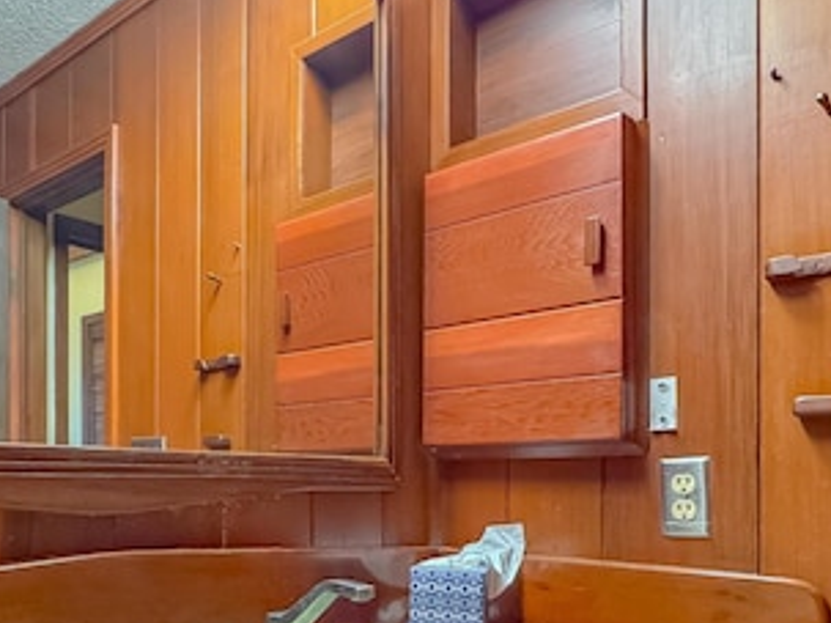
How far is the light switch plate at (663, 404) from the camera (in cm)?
106.8
